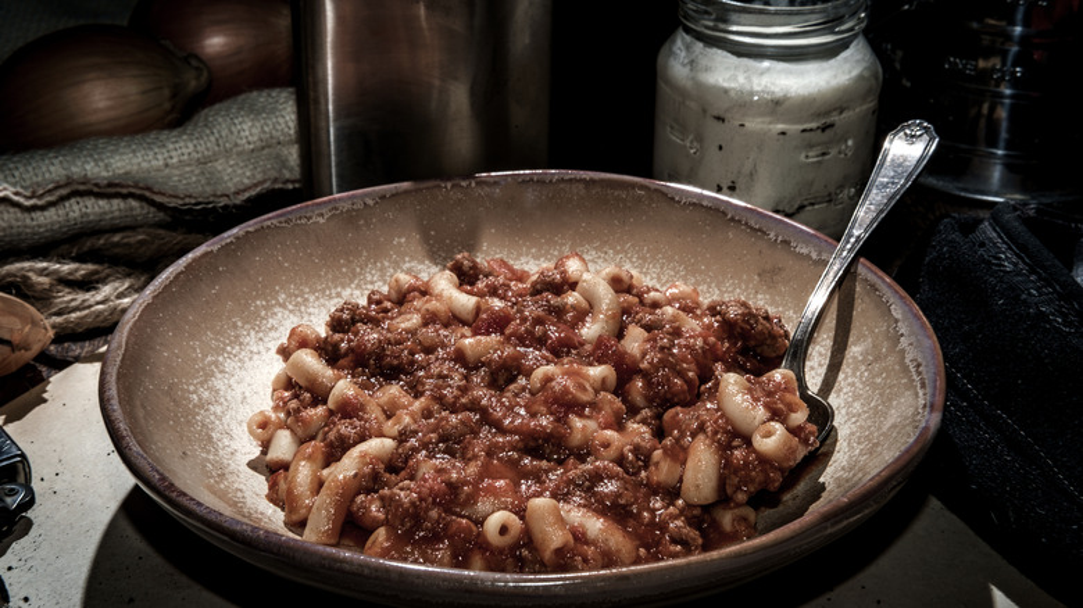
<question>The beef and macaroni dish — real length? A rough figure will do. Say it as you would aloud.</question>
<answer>sixteen centimetres</answer>
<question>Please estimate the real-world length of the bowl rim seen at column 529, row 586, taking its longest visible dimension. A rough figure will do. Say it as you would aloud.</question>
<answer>twenty centimetres</answer>
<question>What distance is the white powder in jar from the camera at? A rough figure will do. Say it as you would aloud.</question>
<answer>fifty-two centimetres</answer>
